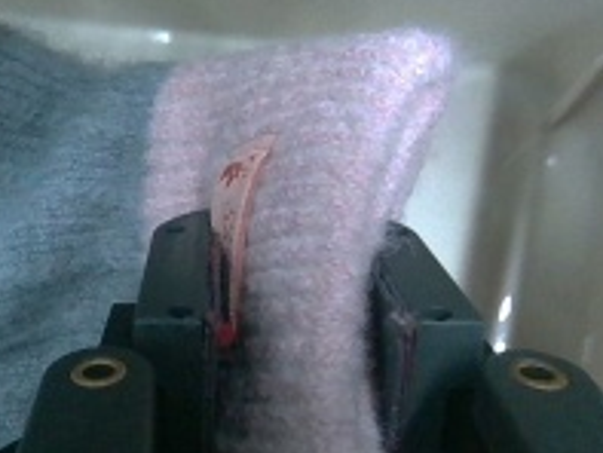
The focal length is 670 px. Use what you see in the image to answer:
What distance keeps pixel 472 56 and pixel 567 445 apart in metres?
0.129

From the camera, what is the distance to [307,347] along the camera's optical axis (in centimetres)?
8.4

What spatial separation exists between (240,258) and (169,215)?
1.42 inches

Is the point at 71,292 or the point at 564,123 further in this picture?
the point at 564,123

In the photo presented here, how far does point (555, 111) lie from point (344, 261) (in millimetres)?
105

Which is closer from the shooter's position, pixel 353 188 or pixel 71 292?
pixel 353 188

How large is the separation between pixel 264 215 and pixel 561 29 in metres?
0.113

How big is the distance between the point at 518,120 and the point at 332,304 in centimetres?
10.5

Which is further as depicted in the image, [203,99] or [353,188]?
[203,99]

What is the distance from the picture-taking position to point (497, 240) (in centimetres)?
16.7

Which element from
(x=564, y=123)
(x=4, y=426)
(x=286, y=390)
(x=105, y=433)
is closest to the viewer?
(x=105, y=433)

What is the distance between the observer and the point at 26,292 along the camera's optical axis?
0.119 meters

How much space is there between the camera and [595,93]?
171 mm

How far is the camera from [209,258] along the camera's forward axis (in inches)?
3.58

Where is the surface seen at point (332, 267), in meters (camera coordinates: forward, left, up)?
(0.087, -0.004, -0.005)

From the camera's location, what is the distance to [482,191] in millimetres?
170

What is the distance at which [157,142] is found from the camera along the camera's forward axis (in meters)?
0.134

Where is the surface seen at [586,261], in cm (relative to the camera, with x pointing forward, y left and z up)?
(16.3, -6.5, -0.8)

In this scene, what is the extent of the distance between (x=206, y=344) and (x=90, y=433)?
0.019 metres

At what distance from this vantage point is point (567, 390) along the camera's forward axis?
0.236ft

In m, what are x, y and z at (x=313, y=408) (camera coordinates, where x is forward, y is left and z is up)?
(0.082, -0.001, -0.022)

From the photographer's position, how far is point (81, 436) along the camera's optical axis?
0.189ft

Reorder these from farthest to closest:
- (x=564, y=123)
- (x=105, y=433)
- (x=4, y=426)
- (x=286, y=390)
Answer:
(x=564, y=123) > (x=4, y=426) > (x=286, y=390) > (x=105, y=433)
